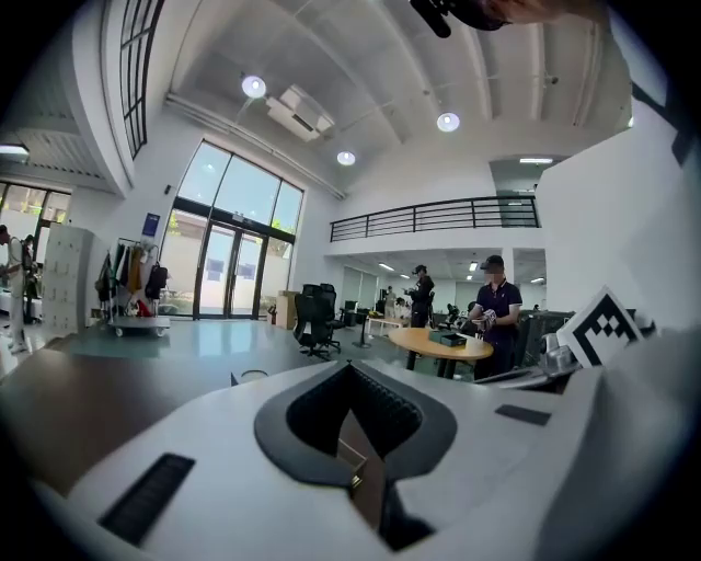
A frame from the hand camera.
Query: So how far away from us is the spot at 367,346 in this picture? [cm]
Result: About 358.5 cm.
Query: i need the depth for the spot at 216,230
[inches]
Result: Estimated at 135.6 in.
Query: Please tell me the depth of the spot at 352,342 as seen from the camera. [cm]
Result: Somewhere near 379.4 cm.
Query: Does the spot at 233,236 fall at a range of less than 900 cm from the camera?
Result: Yes.
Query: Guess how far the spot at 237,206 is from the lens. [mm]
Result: Close to 3800 mm.
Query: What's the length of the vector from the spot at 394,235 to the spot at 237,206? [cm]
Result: Roughly 453.3 cm in a straight line.
